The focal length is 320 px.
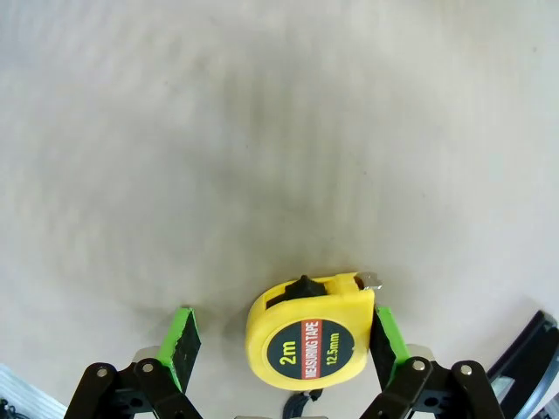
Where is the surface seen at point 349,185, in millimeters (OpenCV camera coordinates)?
(29, -13, 127)

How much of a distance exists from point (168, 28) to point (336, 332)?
0.142 meters

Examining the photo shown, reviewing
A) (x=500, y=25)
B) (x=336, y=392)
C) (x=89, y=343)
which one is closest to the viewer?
(x=500, y=25)

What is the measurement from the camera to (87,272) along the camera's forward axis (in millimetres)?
136

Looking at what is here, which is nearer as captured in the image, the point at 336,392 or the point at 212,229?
the point at 212,229

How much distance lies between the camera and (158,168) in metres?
0.120

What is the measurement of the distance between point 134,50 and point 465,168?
14.9cm

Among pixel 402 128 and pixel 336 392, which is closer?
pixel 402 128

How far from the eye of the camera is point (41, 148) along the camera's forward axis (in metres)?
0.112

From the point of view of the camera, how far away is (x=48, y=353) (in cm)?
15.7

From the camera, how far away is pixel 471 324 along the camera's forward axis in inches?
6.40

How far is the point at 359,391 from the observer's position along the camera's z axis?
177 mm

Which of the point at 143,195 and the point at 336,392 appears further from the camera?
the point at 336,392

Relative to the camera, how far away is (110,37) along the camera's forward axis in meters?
0.099

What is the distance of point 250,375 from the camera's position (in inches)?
6.50

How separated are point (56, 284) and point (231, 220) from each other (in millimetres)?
107

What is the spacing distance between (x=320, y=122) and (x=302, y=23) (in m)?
0.040

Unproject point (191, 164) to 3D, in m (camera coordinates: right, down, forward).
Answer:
(-0.035, -0.020, 0.120)

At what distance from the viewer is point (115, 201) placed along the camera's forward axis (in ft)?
0.406

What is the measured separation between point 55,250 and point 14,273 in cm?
4.4

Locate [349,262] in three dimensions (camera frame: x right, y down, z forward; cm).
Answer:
(3.2, 2.1, 14.0)

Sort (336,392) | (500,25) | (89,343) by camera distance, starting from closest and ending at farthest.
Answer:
(500,25), (89,343), (336,392)

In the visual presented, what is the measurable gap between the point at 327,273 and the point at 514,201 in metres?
0.108
